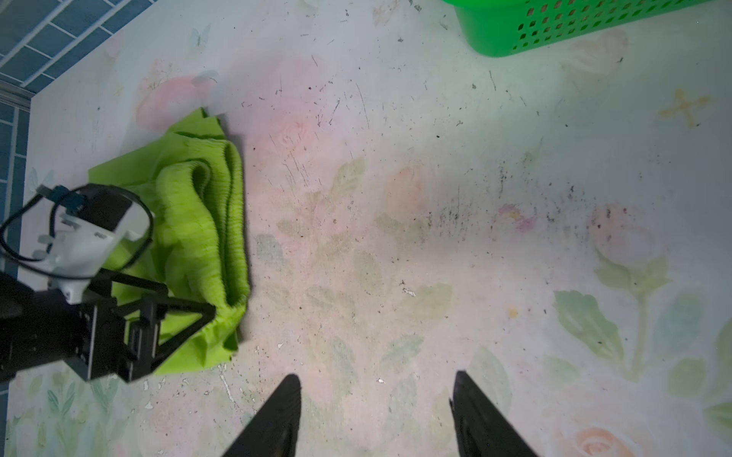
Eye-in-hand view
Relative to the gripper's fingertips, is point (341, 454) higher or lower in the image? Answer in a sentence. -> Point (341, 454) is lower in the image.
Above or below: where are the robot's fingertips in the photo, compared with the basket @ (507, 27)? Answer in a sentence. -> In the photo, the robot's fingertips are below the basket @ (507, 27).
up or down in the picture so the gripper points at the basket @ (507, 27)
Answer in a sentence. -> Shift up.
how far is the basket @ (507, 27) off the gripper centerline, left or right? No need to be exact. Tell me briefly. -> Around 10 cm right.
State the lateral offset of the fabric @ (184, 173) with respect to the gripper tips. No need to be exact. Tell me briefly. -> Roughly 20 cm left.
